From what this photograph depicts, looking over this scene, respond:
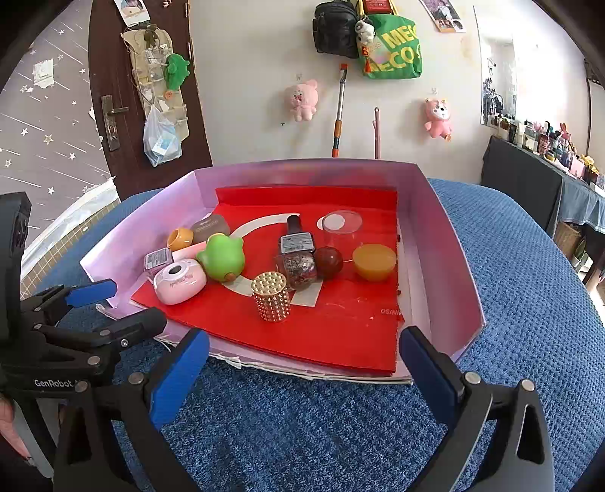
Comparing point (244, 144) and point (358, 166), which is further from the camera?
point (244, 144)

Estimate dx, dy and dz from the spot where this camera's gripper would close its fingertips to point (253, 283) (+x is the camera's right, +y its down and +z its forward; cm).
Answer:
(-3.7, -2.2, 3.5)

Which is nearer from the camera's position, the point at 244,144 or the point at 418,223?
the point at 418,223

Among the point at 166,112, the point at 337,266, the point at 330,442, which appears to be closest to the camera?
the point at 330,442

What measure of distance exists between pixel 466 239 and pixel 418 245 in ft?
0.27

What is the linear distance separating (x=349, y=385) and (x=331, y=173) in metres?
0.23

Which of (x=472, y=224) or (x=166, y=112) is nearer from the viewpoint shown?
(x=472, y=224)

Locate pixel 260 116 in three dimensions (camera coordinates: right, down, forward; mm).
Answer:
(-257, -879, 1173)

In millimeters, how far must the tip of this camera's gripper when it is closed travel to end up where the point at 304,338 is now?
31

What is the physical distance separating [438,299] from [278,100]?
54.17 inches

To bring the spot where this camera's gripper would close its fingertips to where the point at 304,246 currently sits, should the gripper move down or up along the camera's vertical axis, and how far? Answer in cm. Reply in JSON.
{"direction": "up", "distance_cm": 5.2}

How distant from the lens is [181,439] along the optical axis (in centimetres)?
10.1

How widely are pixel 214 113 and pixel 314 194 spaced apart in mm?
1371

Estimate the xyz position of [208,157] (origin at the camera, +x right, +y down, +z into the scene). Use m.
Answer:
(-0.638, -0.712, 1.356)

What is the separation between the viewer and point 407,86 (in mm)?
901

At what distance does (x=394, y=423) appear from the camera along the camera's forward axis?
10.4 centimetres

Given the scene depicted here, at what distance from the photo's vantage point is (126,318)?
10.6 centimetres

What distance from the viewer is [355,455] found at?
3.68 inches

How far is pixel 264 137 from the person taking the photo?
49.65 inches

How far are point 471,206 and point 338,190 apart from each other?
0.735 feet

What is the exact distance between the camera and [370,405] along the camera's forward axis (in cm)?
11.7

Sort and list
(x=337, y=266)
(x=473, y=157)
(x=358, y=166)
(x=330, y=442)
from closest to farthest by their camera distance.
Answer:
1. (x=330, y=442)
2. (x=337, y=266)
3. (x=358, y=166)
4. (x=473, y=157)

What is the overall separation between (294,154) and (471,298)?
1.40 m

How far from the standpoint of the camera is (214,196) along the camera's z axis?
329 mm

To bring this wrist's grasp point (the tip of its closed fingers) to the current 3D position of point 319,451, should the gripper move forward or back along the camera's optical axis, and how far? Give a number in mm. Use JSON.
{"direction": "back", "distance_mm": 31}

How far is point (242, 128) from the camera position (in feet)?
4.07

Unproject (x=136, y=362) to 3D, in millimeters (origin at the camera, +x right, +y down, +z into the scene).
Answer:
(-140, 83, 145)
